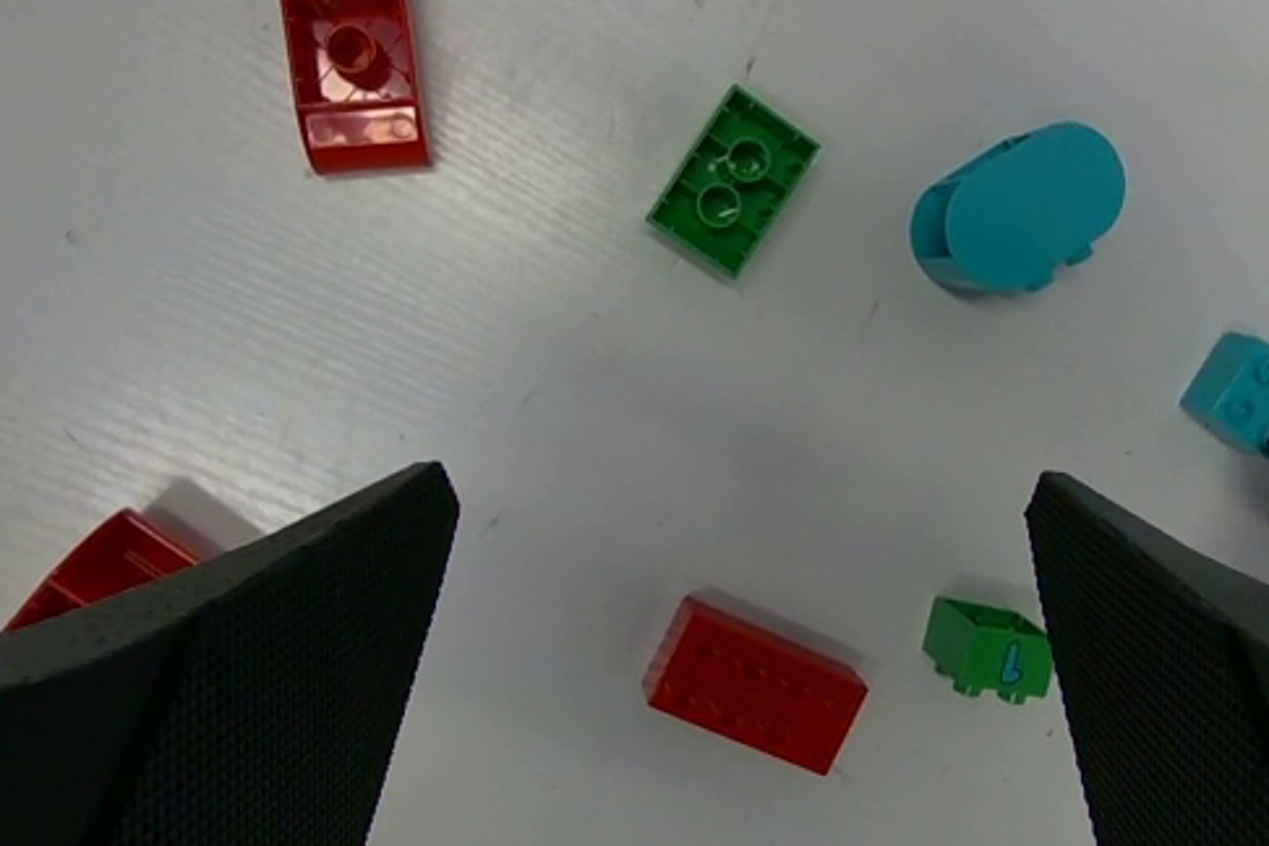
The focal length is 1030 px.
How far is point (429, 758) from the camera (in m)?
0.31
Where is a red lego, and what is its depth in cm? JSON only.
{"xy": [758, 685], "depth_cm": 31.3}
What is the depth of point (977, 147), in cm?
33.3
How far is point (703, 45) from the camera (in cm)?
31.1
